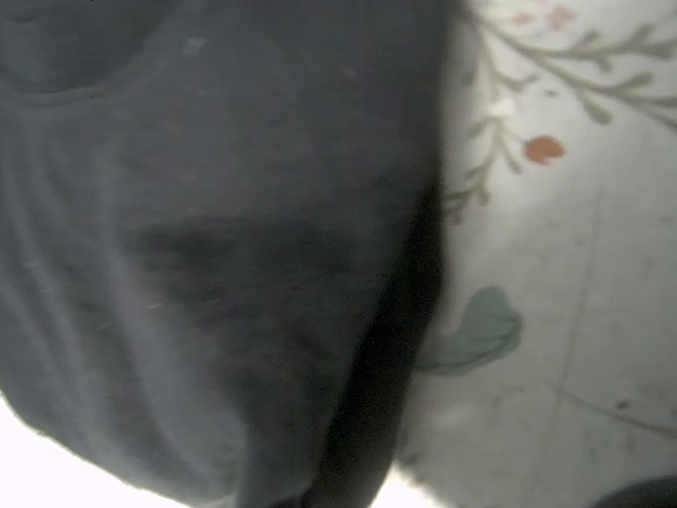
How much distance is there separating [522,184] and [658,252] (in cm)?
2.4

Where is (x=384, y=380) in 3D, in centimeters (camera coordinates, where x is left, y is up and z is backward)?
(-1.1, -3.0, -10.1)

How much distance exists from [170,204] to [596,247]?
0.09 metres

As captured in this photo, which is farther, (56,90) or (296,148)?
(56,90)

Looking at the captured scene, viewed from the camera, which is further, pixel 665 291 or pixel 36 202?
pixel 36 202

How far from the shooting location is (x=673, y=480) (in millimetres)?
79

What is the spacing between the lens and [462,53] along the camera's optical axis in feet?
0.29

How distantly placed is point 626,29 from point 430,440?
84 millimetres

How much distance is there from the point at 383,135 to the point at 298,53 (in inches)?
0.96

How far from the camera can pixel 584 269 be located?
8.3cm

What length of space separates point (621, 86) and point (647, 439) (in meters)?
0.06

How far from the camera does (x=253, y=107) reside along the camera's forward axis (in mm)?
90

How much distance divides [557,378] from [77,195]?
5.37 inches

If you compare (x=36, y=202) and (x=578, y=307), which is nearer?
(x=578, y=307)

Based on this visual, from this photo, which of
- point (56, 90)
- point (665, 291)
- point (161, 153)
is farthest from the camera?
point (56, 90)

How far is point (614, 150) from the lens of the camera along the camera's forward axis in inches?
3.17

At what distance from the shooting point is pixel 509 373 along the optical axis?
3.55 inches

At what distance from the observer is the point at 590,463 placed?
0.09m

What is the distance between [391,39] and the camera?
92 mm

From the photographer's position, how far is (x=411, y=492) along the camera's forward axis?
102 millimetres

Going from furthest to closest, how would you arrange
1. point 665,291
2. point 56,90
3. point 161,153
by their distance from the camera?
point 56,90, point 161,153, point 665,291

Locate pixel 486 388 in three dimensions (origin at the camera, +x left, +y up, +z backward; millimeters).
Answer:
(-31, -28, -92)

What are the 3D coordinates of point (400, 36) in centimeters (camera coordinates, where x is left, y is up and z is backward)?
(-1.2, 4.2, -9.1)
